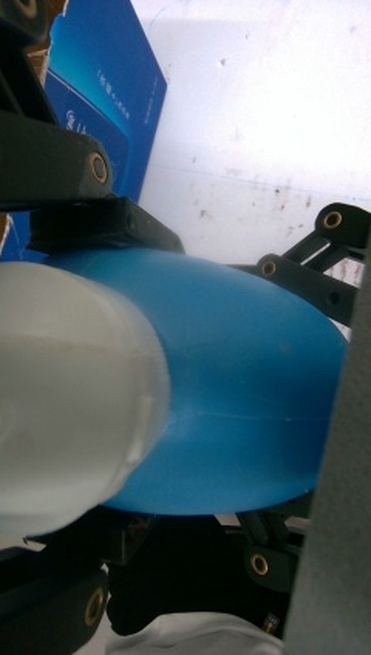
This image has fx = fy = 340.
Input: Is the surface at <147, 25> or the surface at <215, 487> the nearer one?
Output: The surface at <215, 487>
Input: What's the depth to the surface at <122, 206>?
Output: 73 millimeters
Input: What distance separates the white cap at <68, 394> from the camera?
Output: 49 millimeters
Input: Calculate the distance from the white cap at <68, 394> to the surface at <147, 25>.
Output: 472 millimeters
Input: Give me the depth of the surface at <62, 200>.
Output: 60 millimeters
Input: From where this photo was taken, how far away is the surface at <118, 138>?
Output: 303 millimeters
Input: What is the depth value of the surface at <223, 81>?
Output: 343 millimeters
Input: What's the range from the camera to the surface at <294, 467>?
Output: 68 millimeters
